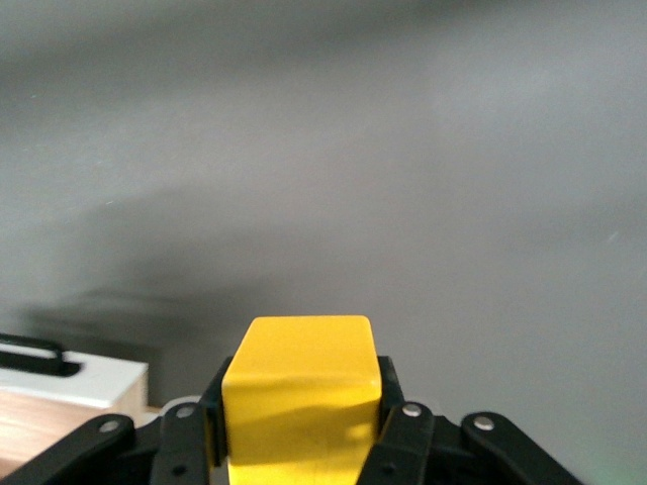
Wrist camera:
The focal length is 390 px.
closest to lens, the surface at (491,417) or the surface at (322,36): the surface at (491,417)
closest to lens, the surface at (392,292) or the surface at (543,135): the surface at (543,135)
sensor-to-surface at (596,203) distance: 20 in
